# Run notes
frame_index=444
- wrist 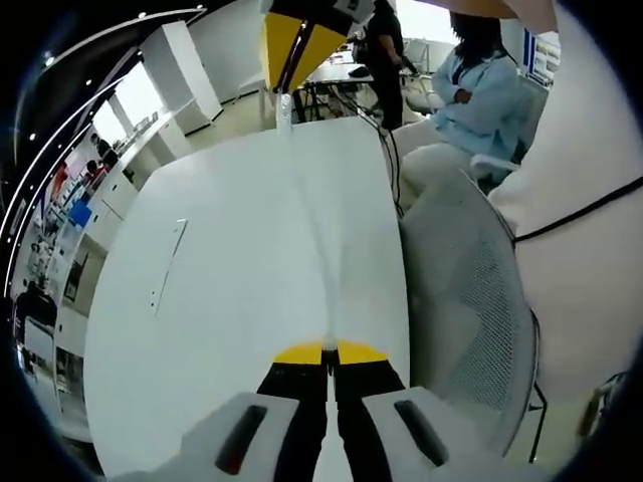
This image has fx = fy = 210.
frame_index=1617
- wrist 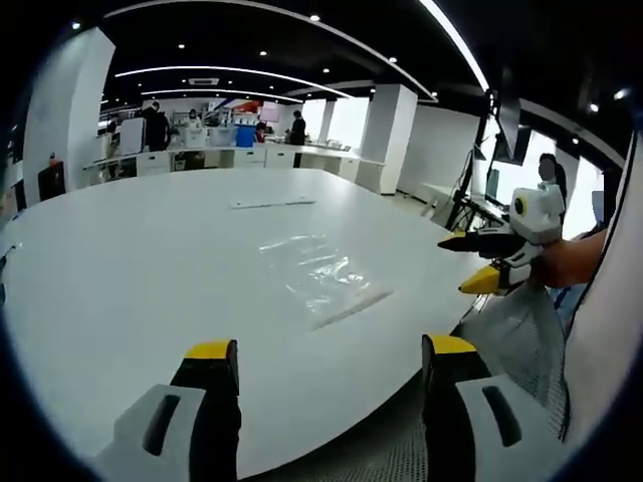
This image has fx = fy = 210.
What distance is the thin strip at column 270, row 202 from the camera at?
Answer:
0.656 metres.
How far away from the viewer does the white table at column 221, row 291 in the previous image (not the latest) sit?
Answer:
0.392 metres.
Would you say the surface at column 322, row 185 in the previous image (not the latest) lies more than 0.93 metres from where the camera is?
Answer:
No.
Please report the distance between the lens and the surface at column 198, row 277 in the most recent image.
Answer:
0.299 metres.
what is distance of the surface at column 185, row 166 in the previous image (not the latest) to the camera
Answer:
0.756 metres.
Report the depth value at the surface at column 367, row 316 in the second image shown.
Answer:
0.307 metres.
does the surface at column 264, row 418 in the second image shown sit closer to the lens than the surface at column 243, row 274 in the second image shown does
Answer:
Yes.
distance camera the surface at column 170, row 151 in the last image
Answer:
1.624 metres.
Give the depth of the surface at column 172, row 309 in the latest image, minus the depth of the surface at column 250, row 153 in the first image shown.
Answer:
-0.438 metres.
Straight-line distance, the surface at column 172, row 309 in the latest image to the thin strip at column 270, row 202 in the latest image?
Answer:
0.482 metres.
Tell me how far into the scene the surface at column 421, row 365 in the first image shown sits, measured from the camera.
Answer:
0.274 metres.
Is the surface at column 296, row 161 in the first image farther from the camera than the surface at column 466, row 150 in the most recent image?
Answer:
No.
